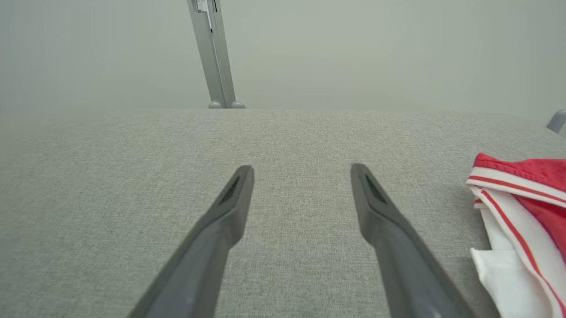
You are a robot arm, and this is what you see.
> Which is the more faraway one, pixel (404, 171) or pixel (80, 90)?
pixel (80, 90)
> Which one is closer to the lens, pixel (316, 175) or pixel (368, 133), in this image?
pixel (316, 175)
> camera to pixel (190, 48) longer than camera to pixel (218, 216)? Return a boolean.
true
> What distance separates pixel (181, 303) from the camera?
2.3in
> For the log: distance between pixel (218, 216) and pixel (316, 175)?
7.0in
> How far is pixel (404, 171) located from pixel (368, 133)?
3.2in
